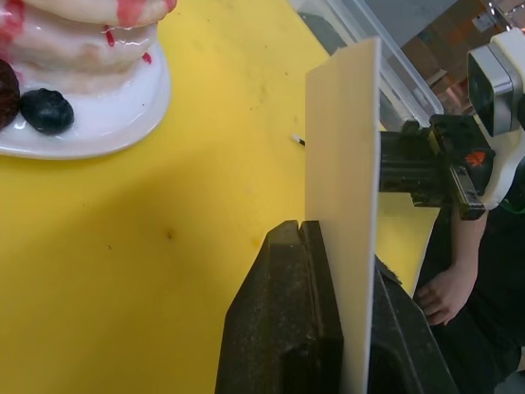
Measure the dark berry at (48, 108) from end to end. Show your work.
Actual size ~ 1.2 cm
Edge pixels: (32, 125), (62, 95)
Size in the image = sqrt((62 - 32)**2 + (125 - 95)**2) = 42 px
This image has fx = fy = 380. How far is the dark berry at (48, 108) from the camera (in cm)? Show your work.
Distance from the camera = focal length * actual size / size in the image = 380 * 1.2 / 42 = 10.9 cm
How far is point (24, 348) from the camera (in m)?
0.089
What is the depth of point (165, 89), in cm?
15.6
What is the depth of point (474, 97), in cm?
20.9
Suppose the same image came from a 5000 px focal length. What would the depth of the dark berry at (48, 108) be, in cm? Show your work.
Distance from the camera = focal length * actual size / size in the image = 5000 * 1.2 / 42 = 142.9 cm
